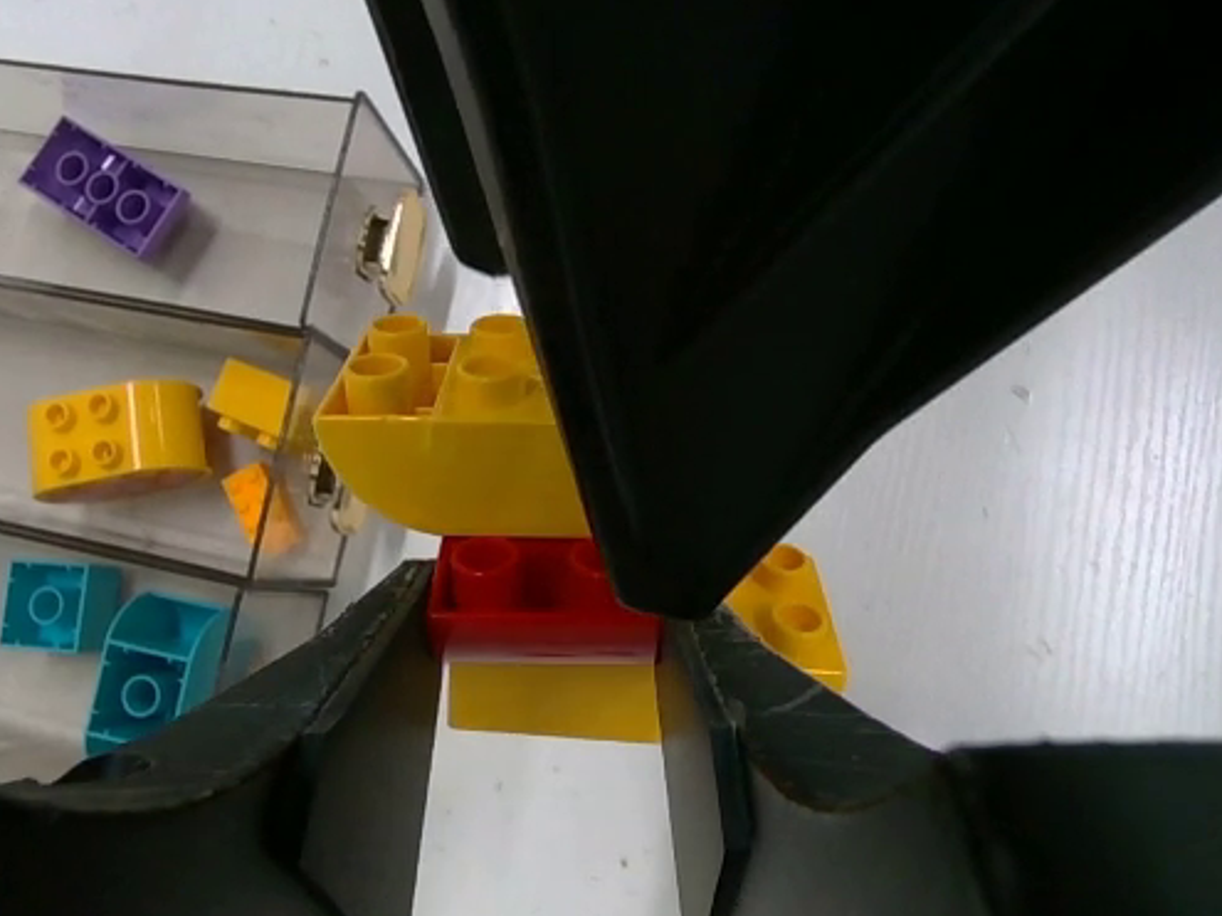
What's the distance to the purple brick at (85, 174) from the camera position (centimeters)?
roughly 36.4 centimeters
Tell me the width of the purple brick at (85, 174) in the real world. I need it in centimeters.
roughly 3.0 centimeters
